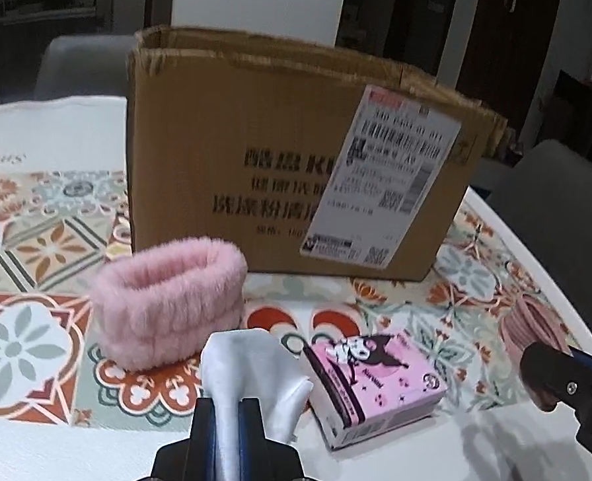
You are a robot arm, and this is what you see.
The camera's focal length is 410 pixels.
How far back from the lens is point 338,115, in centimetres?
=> about 22.7 centimetres
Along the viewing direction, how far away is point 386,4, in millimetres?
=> about 3104 millimetres
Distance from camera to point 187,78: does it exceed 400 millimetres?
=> no
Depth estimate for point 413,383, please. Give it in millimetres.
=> about 200 millimetres
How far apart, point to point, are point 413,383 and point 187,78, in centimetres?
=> about 19.8 centimetres
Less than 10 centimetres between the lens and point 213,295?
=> no
